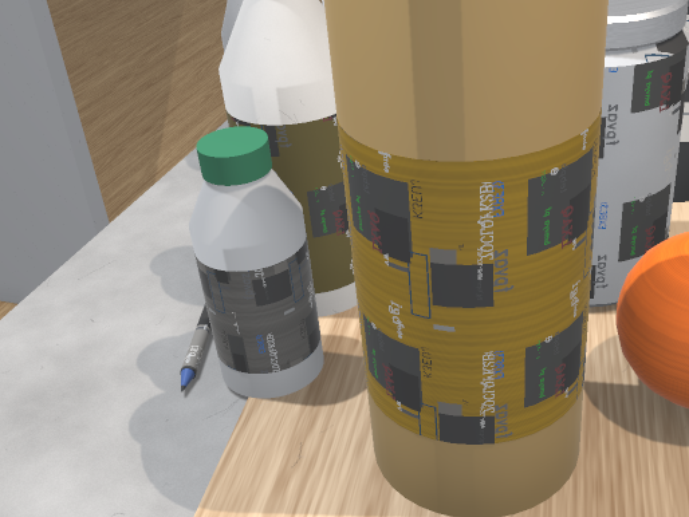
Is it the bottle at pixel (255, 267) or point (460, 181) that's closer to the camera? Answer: point (460, 181)
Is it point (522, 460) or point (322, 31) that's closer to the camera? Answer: point (522, 460)
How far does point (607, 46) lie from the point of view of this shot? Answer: 37.4 centimeters
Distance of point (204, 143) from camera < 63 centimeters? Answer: yep
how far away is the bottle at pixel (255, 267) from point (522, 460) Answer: 13.6 centimeters
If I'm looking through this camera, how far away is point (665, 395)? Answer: 36.5 centimeters
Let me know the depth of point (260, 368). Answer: 40.7 centimeters
